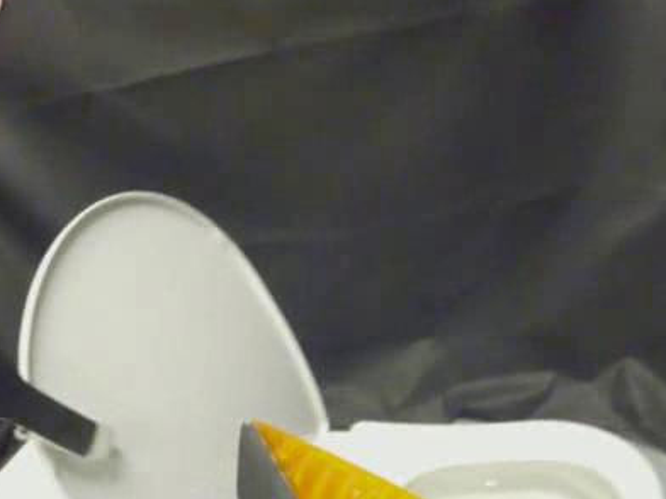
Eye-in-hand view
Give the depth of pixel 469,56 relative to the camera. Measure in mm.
828
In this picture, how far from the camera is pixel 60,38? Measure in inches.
32.9
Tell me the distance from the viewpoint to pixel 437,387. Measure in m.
1.285
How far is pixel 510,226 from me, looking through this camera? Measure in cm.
100.0
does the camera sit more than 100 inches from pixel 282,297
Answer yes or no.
no
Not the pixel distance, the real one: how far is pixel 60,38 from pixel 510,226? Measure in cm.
92.4
